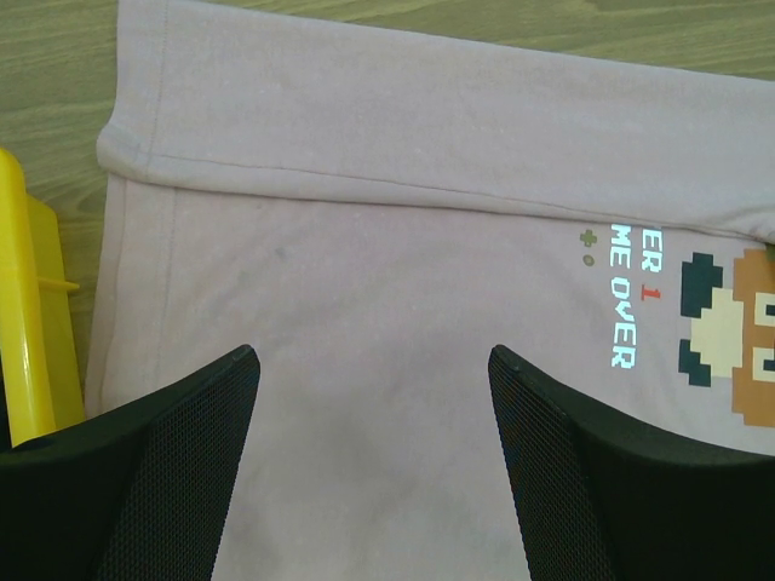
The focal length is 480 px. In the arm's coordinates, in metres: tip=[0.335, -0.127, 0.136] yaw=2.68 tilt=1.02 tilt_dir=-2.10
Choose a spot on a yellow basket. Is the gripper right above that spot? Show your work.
Yellow basket: at (44, 400)
Going straight down, the gripper lands at: (357, 359)
Gap right in the picture ≈ -0.132 m
Gap up in the picture ≈ -0.017 m
Picture right, in the arm's axes = (cos(yaw), sin(yaw)) = (cos(2.68), sin(2.68)) = (-0.895, 0.445)
Picture up, in the arm's axes = (-sin(yaw), cos(yaw)) = (-0.445, -0.895)
Move = gap right × picture right + gap up × picture up = -0.132 × (-0.895, 0.445) + (-0.017) × (-0.445, -0.895) = (0.126, -0.044) m
New position = tip + move = (0.335, -0.127) + (0.126, -0.044) = (0.461, -0.171) m
Distance to move = √(0.126² + (-0.044)²) = 0.133 m
Lined up (within 0.02 m)? 0.133 ≥ 0.02, so no
